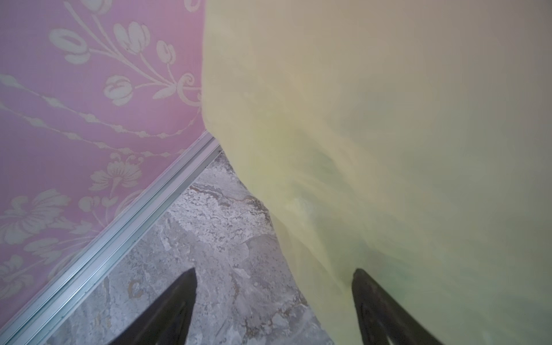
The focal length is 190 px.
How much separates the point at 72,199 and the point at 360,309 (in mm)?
304

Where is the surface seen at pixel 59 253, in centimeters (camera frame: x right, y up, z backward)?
(-26.5, -9.7, -23.8)

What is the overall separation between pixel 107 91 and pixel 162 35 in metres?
0.08

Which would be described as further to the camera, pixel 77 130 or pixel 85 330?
pixel 85 330

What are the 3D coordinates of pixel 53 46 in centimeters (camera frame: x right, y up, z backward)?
(-17.4, 9.1, -15.2)

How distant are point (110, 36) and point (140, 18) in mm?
33

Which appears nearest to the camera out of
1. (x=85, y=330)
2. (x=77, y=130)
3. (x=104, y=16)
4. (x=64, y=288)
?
(x=104, y=16)

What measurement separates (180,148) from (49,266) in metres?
0.20

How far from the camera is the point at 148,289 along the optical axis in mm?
247

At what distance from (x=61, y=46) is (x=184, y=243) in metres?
0.23

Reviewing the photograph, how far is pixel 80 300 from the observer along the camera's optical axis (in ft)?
0.79

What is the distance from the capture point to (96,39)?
170mm

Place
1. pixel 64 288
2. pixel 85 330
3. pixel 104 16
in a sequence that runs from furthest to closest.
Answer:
pixel 64 288, pixel 85 330, pixel 104 16

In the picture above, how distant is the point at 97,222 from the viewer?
263mm

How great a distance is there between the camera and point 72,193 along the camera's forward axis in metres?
0.22

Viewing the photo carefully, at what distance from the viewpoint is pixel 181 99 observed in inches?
10.71

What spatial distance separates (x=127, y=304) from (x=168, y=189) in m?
0.15

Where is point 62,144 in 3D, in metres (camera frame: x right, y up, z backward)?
(-0.207, 0.023, -0.189)

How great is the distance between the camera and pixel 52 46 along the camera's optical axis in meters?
0.15

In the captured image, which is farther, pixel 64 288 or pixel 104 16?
pixel 64 288

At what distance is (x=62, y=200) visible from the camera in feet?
0.70

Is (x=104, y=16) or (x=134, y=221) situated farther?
(x=134, y=221)

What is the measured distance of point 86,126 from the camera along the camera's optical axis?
197 millimetres
